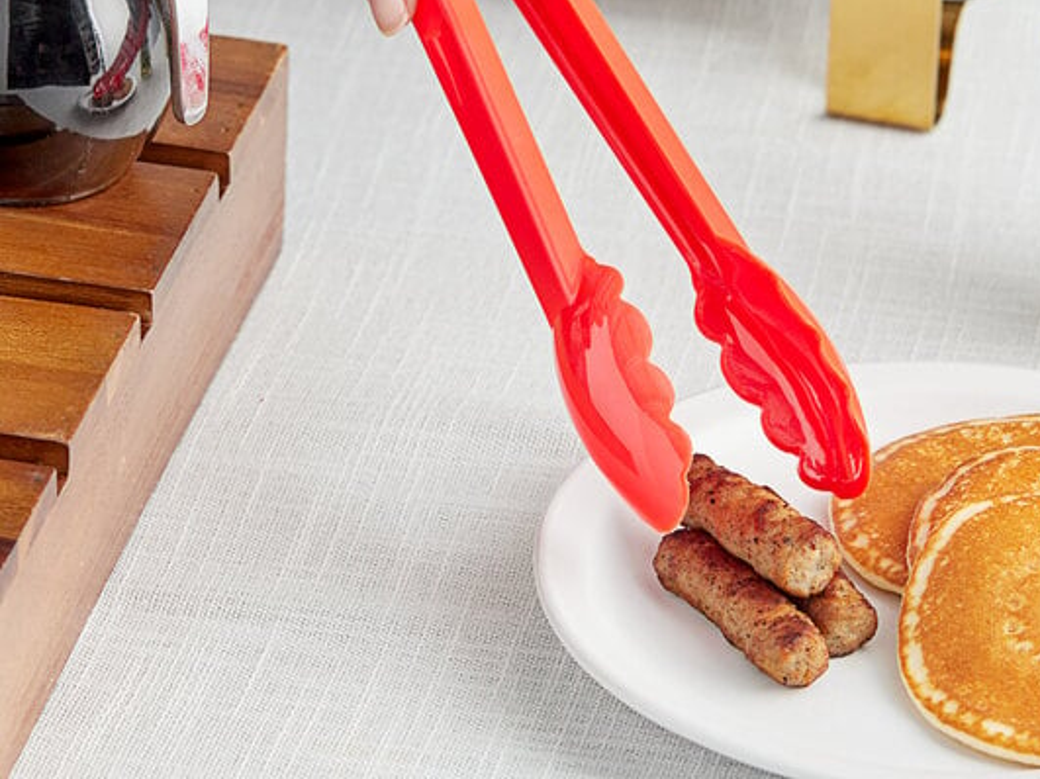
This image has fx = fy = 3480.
(1) Quick one: depth of the red plastic tongs?
Solution: Somewhere near 110 centimeters.
(2) Using depth, how far is the breakfast sausage at column 743, row 607 from the red plastic tongs at column 655, row 167?
Solution: My estimate is 14 centimeters.
(3) i need the depth for the golden brown pancake at column 925, row 472
Solution: 116 centimeters, roughly.
(4) how far the golden brown pancake at column 925, row 472 from the spot at column 194, row 22
Solution: approx 28 centimeters
(5) Distance of the spot at column 165, row 509 from the lens?
Solution: I'd estimate 119 centimeters.
(6) Give me the range from the camera to the breakfast sausage at column 743, row 607.
Solution: Roughly 109 centimeters.
(7) i need the depth for the spot at column 194, row 22
Solution: Depth: 112 centimeters.
(8) Give me the depth of the spot at column 529, row 443.
Solution: Around 123 centimeters.
